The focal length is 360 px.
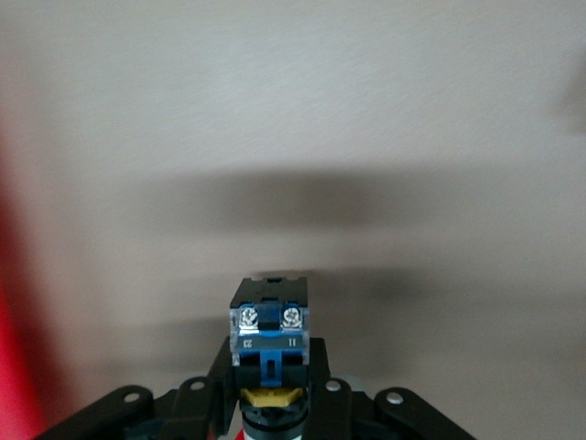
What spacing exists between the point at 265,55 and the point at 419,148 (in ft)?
0.261

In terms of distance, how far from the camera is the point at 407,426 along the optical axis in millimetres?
96

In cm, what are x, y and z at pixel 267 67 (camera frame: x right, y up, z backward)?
(-1.2, 6.8, -15.4)

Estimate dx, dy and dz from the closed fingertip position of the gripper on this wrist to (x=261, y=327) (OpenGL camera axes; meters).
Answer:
(-0.002, 0.026, 0.040)

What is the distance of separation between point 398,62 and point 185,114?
97mm

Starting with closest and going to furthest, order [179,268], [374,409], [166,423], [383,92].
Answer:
[166,423]
[374,409]
[383,92]
[179,268]

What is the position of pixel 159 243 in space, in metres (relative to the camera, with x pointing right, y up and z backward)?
(-0.067, -0.010, -0.174)

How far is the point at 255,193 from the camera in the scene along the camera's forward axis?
0.549ft

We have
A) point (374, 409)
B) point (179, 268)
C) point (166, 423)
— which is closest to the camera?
point (166, 423)

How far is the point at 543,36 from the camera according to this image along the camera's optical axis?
149mm

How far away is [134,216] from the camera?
0.562ft

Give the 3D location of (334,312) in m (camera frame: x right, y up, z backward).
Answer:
(0.020, -0.045, -0.181)

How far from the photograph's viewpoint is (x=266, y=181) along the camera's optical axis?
16.6 cm

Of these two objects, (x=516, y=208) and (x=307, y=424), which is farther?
(x=516, y=208)

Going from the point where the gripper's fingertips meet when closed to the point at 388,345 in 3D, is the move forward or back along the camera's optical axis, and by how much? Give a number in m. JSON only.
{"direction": "forward", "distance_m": 0.020}

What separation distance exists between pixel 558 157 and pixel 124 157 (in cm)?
20.0

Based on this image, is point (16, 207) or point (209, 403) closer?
point (209, 403)

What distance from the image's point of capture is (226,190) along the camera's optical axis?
16.7cm

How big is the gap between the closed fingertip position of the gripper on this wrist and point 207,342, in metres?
0.043

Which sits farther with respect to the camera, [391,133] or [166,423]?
[391,133]

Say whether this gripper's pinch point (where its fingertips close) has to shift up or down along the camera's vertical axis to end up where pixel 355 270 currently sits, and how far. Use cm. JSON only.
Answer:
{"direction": "up", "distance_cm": 3.9}

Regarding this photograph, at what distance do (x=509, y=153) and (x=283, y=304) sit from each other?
124mm

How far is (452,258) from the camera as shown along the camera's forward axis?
0.173 meters

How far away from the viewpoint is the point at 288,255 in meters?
0.174

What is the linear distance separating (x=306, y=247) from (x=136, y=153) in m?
0.091

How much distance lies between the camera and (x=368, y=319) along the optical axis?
18.1 centimetres

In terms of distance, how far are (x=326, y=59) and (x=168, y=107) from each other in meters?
0.073
